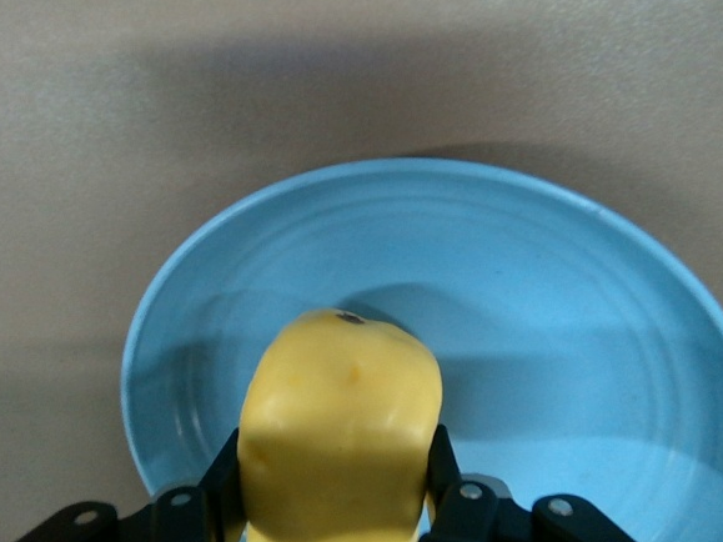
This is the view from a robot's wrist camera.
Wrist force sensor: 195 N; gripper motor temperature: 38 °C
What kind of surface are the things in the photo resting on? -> They are resting on a plain greyish-beige surface that looks like a tabletop.
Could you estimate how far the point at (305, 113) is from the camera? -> 0.145 meters
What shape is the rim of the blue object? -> The blue object's rim is round, looking like an oval from this angle.
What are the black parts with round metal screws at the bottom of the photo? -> They are the fingers of the gripper.
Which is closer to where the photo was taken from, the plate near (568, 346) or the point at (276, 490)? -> The point at (276, 490)
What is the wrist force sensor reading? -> 195 N
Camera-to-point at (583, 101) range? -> 0.129 meters
